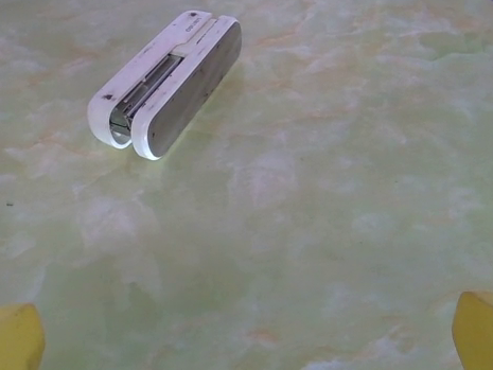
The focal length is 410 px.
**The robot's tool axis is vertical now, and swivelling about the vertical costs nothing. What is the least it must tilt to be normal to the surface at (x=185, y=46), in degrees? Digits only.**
3

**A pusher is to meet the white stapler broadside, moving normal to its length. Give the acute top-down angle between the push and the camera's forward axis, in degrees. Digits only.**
65

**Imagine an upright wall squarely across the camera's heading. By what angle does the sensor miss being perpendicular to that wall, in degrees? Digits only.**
37

